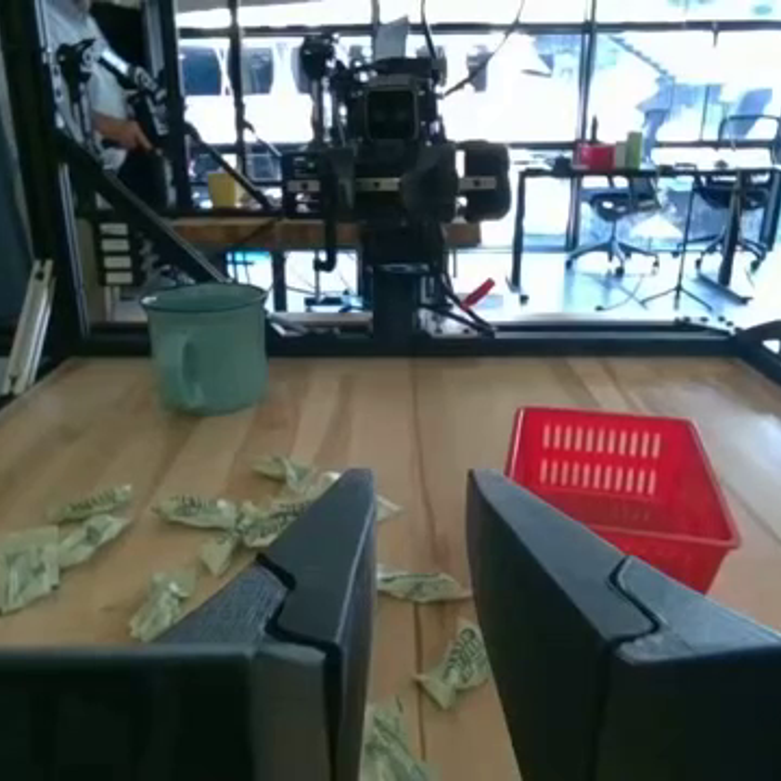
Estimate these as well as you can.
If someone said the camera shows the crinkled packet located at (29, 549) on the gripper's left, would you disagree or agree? Agree.
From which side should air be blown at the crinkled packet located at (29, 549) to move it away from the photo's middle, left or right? Right.
